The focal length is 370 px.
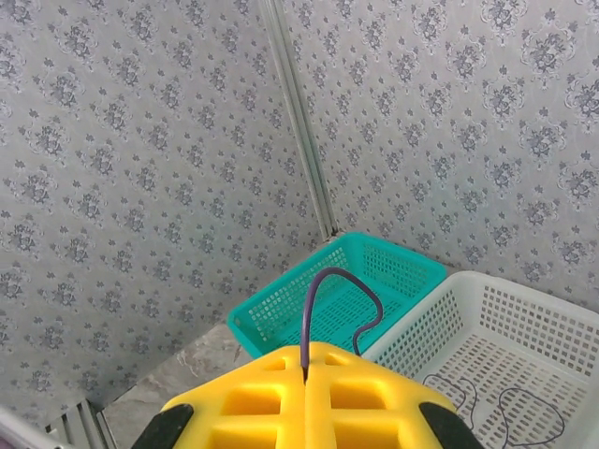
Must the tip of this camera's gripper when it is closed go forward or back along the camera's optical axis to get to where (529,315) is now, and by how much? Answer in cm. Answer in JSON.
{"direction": "forward", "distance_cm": 46.3}

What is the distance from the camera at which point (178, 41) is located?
2.353ft

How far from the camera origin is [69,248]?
66.9 centimetres

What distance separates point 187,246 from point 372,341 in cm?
47.1

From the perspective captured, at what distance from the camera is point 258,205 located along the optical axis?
0.926 m

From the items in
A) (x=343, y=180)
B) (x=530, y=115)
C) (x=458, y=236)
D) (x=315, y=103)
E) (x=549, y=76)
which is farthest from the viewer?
(x=343, y=180)

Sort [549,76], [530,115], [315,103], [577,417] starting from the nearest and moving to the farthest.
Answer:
[577,417], [549,76], [530,115], [315,103]

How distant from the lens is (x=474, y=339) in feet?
2.041

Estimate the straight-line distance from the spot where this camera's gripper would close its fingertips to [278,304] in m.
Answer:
0.666

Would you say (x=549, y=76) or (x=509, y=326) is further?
(x=509, y=326)

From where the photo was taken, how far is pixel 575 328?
50.8 centimetres

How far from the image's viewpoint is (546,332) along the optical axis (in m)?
0.542

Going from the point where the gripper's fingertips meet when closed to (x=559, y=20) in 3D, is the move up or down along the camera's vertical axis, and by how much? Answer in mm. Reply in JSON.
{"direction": "up", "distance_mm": 305}

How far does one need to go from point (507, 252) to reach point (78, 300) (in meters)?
0.835

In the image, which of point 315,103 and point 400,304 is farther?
point 315,103

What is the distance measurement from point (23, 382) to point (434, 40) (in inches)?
37.35

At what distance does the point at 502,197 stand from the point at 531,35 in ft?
0.879

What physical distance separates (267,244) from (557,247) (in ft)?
2.087

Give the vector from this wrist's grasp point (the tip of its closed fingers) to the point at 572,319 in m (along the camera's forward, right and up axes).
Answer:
(0.414, 0.380, -0.097)

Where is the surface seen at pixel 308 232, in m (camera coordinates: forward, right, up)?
(1.059, 0.022, -0.022)

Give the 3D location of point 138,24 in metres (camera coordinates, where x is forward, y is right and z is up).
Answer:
(0.665, -0.299, 0.368)

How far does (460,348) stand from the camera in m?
0.615

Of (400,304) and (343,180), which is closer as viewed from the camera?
(400,304)

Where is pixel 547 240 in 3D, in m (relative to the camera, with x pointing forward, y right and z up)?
(0.632, 0.432, -0.028)

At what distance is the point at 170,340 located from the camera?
2.779 feet

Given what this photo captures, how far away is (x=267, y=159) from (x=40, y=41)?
489 millimetres

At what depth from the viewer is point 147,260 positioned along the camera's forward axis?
0.770 metres
